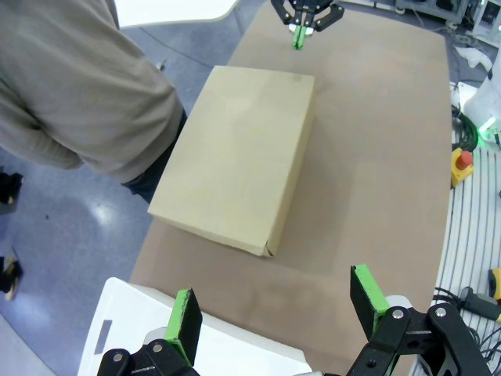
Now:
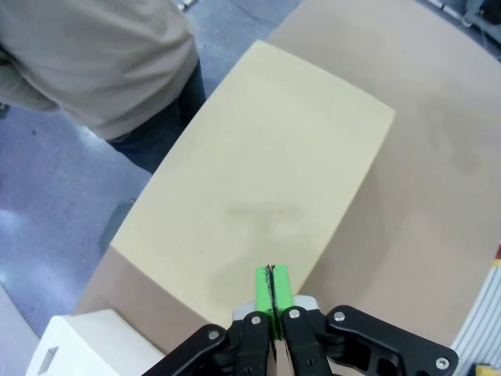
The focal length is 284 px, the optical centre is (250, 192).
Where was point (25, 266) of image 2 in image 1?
[63, 340]
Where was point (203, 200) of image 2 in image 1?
[205, 164]
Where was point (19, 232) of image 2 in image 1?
[51, 309]
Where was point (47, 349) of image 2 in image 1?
[102, 321]
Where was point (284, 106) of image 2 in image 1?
[242, 98]
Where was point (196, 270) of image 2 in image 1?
[210, 207]
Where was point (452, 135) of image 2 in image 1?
[378, 88]
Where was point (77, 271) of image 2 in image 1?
hidden
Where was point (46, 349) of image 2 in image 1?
[102, 321]
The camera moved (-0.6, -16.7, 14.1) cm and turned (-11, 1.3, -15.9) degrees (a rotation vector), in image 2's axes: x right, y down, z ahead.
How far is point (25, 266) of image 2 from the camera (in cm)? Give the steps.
Match in image 1: (63, 340)
Lens distortion: too large to triangulate
Depth ≈ 145.4 cm
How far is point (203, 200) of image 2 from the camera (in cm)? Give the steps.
Match in image 1: (205, 164)
Lens distortion: small
Corrected for the turn = (205, 164) rotated by (11, -1.3, 15.9) degrees = (214, 95)
Shift in y = 95 - 200 = -105 px
Pixels from centre = 95 - 192 = -97 px
Depth = (focal length * move down - pixels from centre * move ahead) / shift = (284 * (-16.7) - (-97) * 14.1) / (-105) = (-4742.8 - (-1367.7)) / (-105) = -3375.1 / (-105) = 32.1 cm
